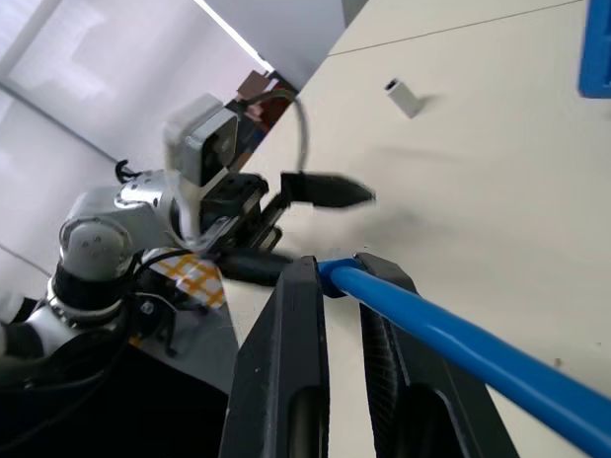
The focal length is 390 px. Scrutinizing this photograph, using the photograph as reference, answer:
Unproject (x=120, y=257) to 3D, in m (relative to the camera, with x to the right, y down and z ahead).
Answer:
(-0.149, 0.023, 0.308)

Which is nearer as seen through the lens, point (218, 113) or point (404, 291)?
point (404, 291)

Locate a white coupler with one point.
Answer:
(404, 97)

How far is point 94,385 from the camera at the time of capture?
13.94 inches

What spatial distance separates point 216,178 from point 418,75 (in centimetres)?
28.1

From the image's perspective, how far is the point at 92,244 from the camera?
294mm

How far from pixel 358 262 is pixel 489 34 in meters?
0.37

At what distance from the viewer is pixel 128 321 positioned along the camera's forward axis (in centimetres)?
37.2

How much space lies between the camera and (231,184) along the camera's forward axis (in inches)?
10.69

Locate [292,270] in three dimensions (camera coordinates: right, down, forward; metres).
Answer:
(-0.003, 0.009, 0.085)

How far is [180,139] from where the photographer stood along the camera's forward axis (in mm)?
217

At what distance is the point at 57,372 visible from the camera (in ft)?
1.10

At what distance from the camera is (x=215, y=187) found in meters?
0.26

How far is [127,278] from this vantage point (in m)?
0.33

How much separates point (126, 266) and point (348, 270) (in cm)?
28.9

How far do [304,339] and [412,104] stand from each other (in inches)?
14.27

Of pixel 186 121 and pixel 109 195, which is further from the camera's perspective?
pixel 109 195

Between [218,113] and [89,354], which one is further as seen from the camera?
[89,354]
